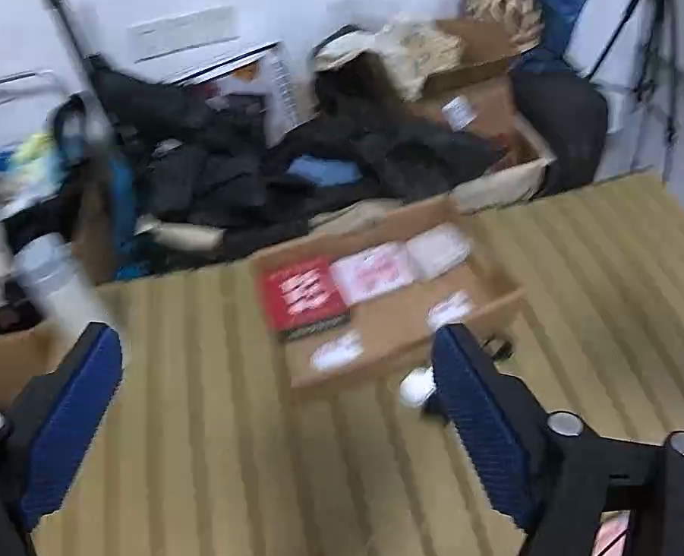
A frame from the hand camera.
how far apart the spot at pixel (x=152, y=377) and the spot at pixel (x=287, y=289)
A) 5 in
B) 3 in
C) 2 in
D) 9 in
D) 9 in
Farther one, the spot at pixel (x=287, y=289) or the spot at pixel (x=365, y=120)?
A) the spot at pixel (x=287, y=289)
B) the spot at pixel (x=365, y=120)
B) the spot at pixel (x=365, y=120)
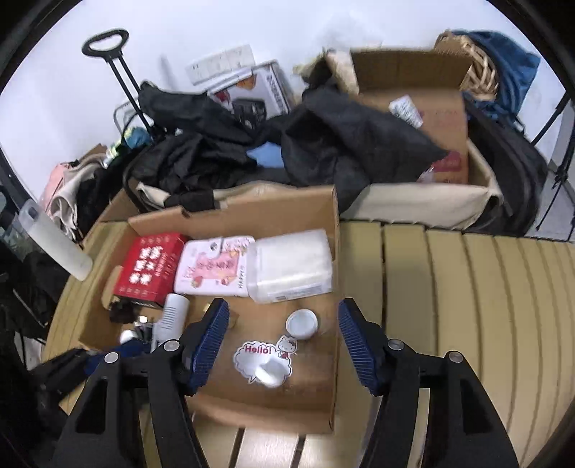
how far apart the spot at pixel (x=353, y=274) and the spot at pixel (x=225, y=207)
A) 4 in
B) 2 in
C) 3 in
D) 6 in
D) 6 in
Farther one, the spot at pixel (x=102, y=292) or the spot at pixel (x=95, y=233)?
A) the spot at pixel (x=102, y=292)
B) the spot at pixel (x=95, y=233)
B) the spot at pixel (x=95, y=233)
